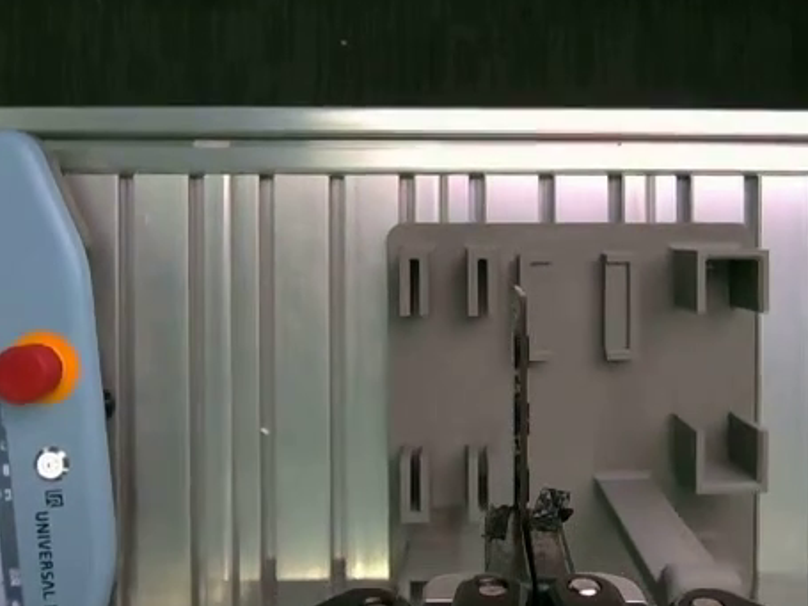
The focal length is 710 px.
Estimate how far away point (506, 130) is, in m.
0.40
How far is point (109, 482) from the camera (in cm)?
36.2
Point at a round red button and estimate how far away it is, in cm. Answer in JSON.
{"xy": [27, 370], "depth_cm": 33.5}
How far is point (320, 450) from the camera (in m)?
0.40
